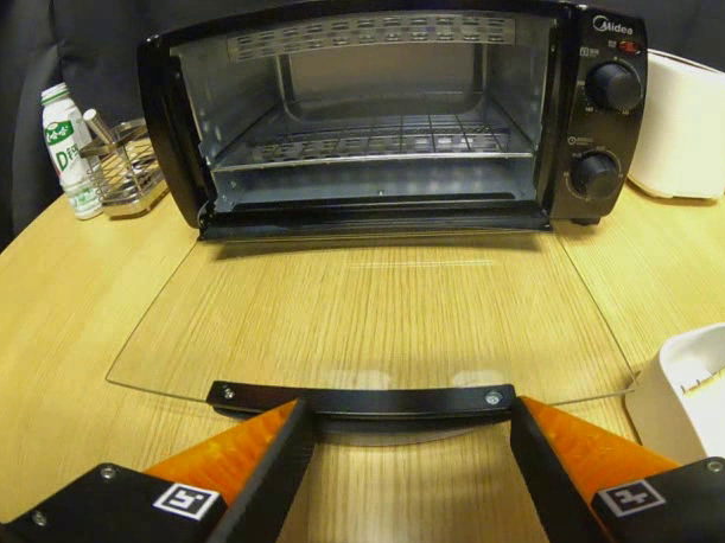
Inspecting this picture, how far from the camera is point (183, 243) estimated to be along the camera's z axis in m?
0.325

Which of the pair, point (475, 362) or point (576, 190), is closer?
point (475, 362)

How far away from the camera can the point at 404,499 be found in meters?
0.139

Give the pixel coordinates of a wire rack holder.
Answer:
[126,166]

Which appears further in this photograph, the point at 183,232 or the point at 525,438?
the point at 183,232

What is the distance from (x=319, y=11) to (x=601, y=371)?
0.283 metres

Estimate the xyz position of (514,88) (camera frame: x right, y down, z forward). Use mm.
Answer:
(127, -181, 281)

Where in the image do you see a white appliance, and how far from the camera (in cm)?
(689, 125), 23.3 cm

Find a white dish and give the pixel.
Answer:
(681, 379)

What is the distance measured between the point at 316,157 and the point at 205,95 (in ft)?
0.390

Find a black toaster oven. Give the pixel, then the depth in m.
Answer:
(398, 114), 0.405 m

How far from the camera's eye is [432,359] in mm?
202

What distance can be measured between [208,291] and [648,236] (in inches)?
14.20

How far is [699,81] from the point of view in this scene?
19.7cm

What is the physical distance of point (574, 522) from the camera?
0.066 meters

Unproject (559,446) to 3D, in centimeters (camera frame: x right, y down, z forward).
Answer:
(6.0, 6.5, 10.0)

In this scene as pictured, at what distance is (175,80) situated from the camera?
0.680 ft

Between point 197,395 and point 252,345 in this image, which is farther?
point 252,345

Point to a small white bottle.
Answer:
(65, 148)

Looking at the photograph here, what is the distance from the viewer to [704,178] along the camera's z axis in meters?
0.267

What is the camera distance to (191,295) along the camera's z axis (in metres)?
0.265

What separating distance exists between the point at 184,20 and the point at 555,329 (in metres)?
0.832
